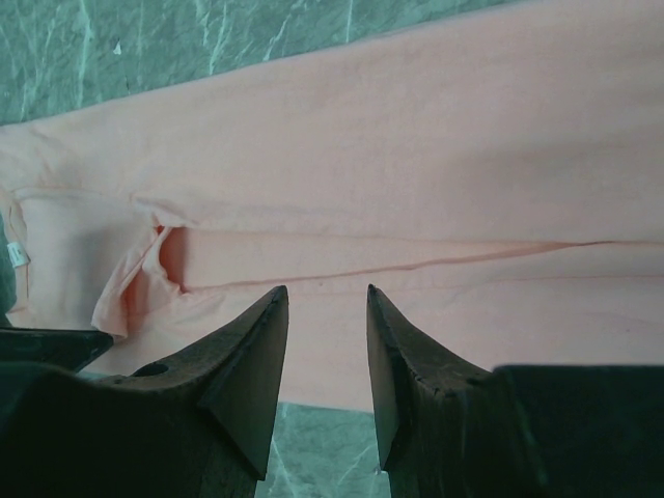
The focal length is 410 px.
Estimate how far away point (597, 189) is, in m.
0.198
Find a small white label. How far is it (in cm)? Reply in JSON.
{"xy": [19, 258], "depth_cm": 44.0}
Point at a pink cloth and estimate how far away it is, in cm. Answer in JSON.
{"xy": [464, 163], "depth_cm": 22.4}
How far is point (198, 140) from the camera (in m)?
0.306
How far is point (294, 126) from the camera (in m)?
0.268
